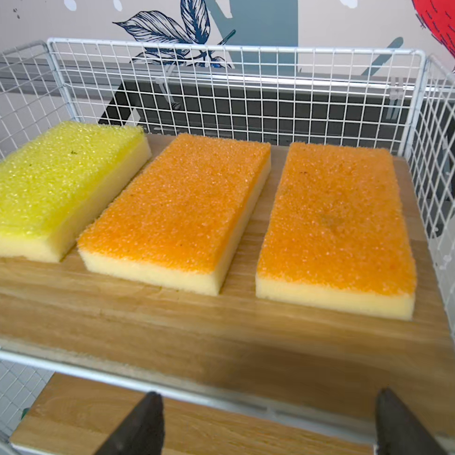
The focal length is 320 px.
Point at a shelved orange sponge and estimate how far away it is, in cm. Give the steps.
Pixel: (337, 257)
Endpoints: (270, 217), (408, 237)
Apparent size = sqrt((408 - 270)^2 + (237 - 217)^2) = 139 px
Physical size: about 6.6 cm
Depth = focal length * physical size / apparent size = 320 * 6.6 / 139 = 15.2 cm
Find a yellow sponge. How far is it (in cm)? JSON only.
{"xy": [26, 206], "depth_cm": 16.6}
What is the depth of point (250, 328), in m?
0.14
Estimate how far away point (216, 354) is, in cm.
12.8
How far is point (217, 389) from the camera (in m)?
0.12
